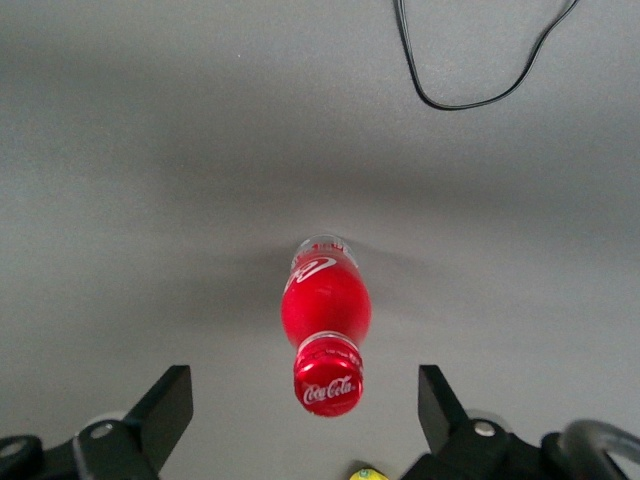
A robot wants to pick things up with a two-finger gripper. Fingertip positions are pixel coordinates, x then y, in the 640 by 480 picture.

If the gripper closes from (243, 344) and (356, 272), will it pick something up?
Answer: No

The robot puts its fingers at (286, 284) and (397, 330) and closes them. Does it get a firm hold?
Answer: No

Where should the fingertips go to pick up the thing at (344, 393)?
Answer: [[272, 352], [379, 345]]

